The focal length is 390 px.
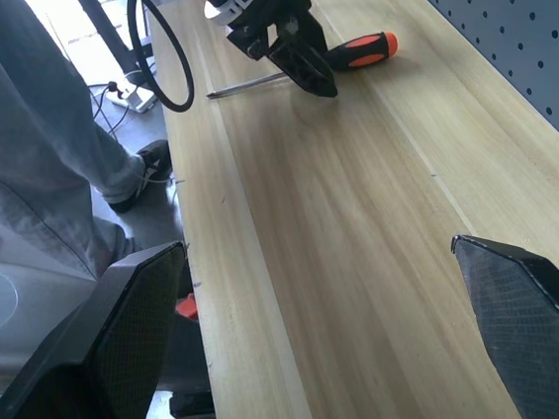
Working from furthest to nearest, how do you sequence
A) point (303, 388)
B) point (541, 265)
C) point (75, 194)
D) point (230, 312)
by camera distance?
point (75, 194) > point (230, 312) > point (303, 388) > point (541, 265)

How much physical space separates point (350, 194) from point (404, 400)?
0.142 metres

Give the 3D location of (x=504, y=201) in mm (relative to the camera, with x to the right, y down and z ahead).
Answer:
(154, -6, 263)

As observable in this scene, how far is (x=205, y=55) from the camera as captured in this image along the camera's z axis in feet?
1.385

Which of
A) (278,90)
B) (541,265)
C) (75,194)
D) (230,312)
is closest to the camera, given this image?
(541,265)

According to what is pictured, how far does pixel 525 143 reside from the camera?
285 mm

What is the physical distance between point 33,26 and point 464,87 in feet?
2.472

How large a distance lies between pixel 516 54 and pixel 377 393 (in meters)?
0.273

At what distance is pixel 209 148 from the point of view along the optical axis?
345mm

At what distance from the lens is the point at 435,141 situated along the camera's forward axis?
0.988ft

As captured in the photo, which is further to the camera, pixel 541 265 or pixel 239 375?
pixel 239 375

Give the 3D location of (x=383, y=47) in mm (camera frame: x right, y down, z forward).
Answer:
(92, -144, 347)

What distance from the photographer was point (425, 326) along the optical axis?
230 millimetres

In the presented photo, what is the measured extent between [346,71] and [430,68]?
74 millimetres

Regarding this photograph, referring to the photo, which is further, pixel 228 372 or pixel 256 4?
pixel 256 4

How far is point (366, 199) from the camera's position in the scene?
285mm

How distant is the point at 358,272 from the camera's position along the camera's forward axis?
256 mm

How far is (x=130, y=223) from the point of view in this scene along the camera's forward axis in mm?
1208

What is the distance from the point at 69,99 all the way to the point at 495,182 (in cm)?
84.4

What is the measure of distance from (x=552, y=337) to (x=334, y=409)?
0.578 feet

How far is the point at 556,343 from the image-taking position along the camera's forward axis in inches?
2.54

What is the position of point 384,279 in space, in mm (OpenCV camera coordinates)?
(68, 45, 251)
